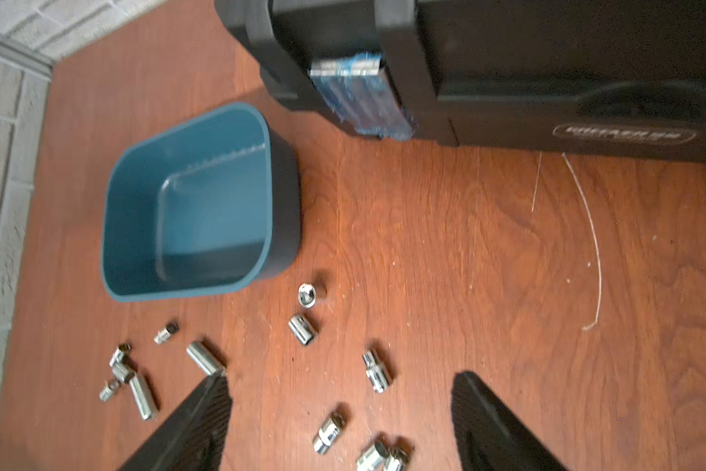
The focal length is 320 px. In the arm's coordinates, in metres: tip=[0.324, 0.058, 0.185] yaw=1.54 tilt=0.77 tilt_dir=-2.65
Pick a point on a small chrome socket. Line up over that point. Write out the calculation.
Small chrome socket: pixel (377, 371)
Spot straight below the gripper: (442, 323)
Gap right in the picture ≈ -0.052 m
Gap up in the picture ≈ -0.037 m
Picture right, in the arm's axes = (cos(yaw), sin(yaw)) = (cos(1.54), sin(1.54)) = (0.031, 1.000)
Picture up, in the arm's axes = (-sin(yaw), cos(yaw)) = (-1.000, 0.031)
Move = gap right × picture right + gap up × picture up = -0.052 × (0.031, 1.000) + (-0.037) × (-1.000, 0.031) = (0.035, -0.053) m
New position = tip + move = (0.324, 0.058) + (0.035, -0.053) = (0.359, 0.005) m
Distance to move = √(0.035² + (-0.053)²) = 0.064 m
Lined up before the move (within 0.02 m)? 0.064 ≥ 0.02, so no
